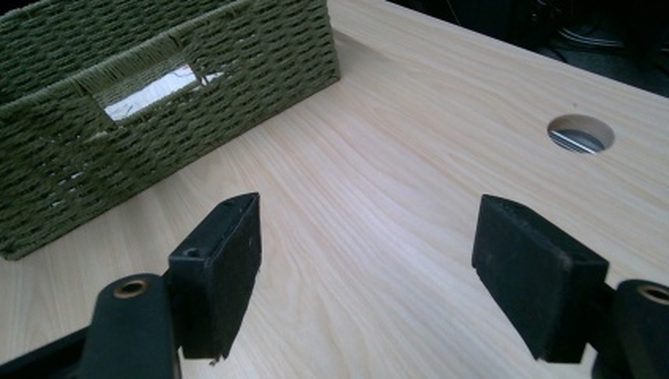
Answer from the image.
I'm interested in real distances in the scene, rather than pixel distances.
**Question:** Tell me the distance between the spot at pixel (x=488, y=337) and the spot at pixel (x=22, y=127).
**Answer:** ~36.5cm

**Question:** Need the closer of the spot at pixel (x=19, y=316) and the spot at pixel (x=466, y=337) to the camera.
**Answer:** the spot at pixel (x=466, y=337)

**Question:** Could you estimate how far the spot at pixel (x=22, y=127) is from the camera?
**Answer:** ~26.3cm

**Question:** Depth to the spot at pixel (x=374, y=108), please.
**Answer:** ~36.5cm

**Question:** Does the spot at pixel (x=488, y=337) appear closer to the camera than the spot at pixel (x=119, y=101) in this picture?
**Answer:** yes

